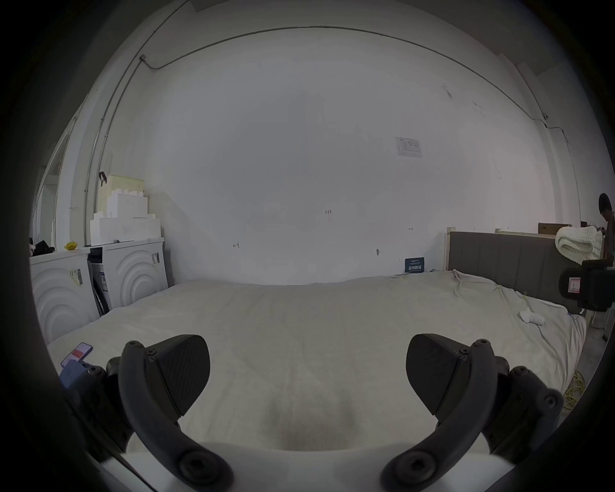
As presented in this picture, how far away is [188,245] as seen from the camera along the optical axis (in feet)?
3.935

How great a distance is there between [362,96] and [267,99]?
747 millimetres

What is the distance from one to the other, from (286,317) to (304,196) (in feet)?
2.575

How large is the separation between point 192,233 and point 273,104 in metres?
1.156

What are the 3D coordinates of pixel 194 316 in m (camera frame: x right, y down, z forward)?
(-0.469, 0.288, 0.625)

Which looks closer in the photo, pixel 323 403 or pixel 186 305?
pixel 323 403

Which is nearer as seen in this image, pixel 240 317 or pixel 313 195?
pixel 240 317

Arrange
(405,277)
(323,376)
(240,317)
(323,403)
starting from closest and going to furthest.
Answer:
(323,403) → (323,376) → (240,317) → (405,277)

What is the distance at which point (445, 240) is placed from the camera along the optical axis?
114.7cm

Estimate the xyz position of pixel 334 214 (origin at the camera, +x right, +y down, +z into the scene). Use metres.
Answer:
(0.175, -0.216, 1.174)

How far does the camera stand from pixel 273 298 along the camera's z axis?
2.915 ft

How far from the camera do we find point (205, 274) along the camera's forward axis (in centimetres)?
121.8

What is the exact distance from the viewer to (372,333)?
20.54 inches

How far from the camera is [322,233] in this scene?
1186 mm

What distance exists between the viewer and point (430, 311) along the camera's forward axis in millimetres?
595

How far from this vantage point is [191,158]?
1.128m

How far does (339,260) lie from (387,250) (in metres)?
0.352

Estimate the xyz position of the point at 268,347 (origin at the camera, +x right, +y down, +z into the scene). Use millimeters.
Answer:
(-115, 296, 472)

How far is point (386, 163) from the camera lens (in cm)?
113.6

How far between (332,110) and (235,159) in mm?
794

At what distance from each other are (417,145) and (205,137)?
1665 millimetres

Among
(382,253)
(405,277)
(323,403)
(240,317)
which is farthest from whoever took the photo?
(382,253)
